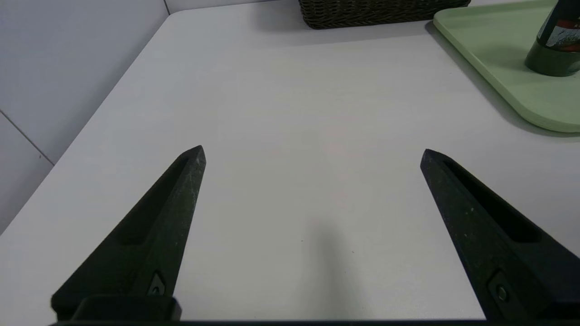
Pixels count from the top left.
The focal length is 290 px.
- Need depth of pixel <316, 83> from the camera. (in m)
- 0.329 m
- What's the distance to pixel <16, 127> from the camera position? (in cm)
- 25.0 cm
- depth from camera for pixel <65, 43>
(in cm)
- 30.9 cm
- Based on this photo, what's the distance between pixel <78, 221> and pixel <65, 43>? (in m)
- 0.210 m
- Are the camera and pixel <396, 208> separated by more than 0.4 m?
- nope
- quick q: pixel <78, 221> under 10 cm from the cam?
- nope
